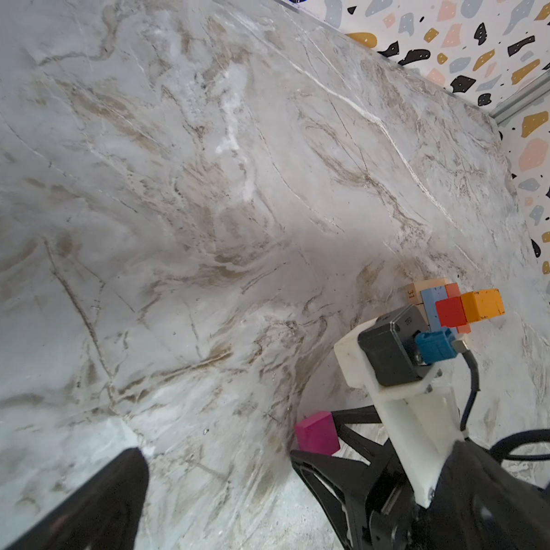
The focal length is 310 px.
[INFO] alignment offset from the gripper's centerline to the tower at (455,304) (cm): right by 17.0; down by 7.9
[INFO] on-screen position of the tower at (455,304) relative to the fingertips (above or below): above
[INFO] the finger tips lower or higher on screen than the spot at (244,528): higher
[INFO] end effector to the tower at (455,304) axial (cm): 23.1
